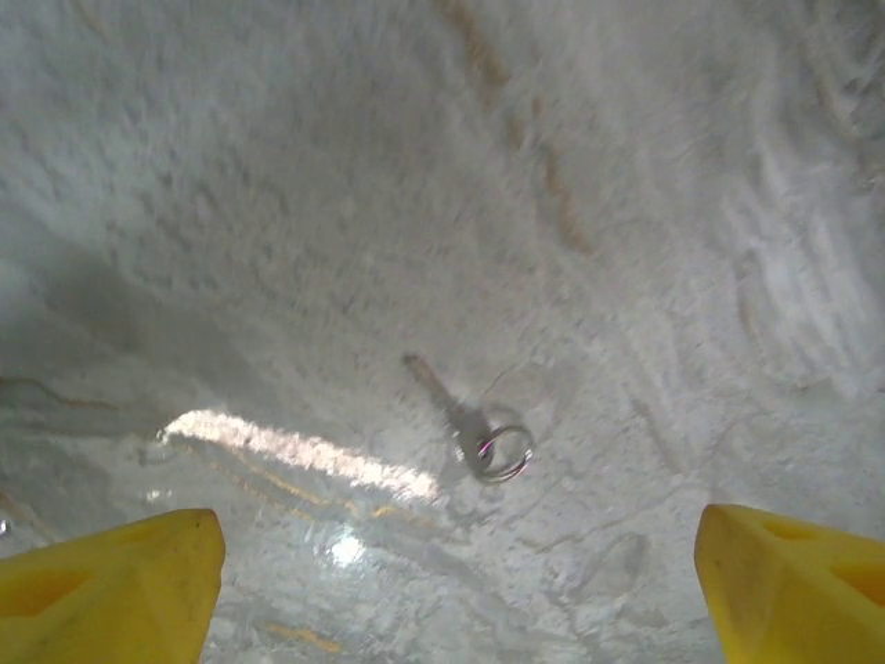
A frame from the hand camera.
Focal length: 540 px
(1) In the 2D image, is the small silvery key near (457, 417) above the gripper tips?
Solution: yes
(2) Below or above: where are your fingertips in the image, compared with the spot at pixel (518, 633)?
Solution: above
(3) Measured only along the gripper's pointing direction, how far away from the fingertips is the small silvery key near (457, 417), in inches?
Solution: 2.4 in
